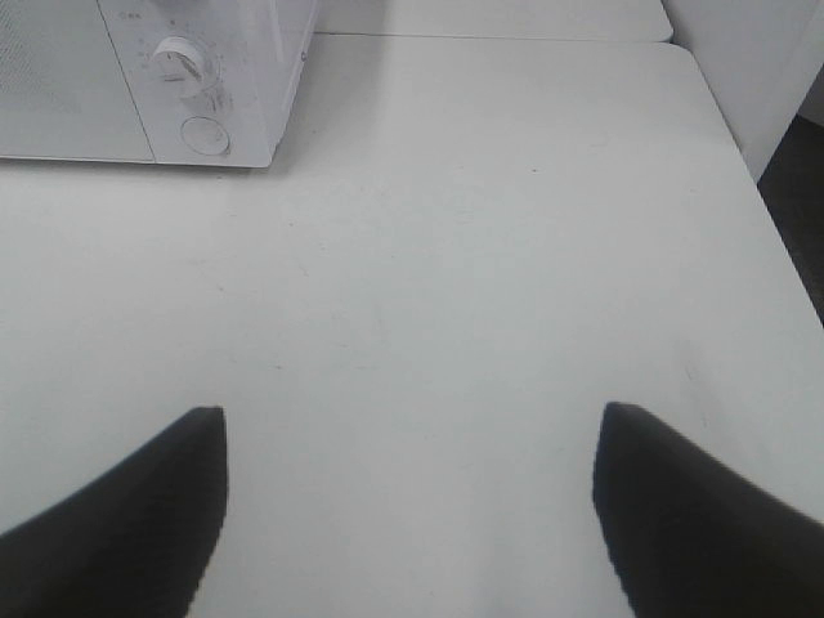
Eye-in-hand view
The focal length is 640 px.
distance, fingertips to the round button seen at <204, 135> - 17.2 inches
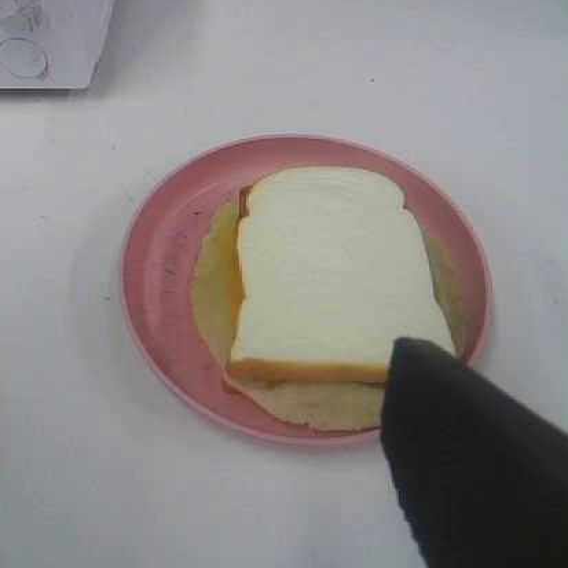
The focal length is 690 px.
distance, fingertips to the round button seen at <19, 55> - 16.9 inches
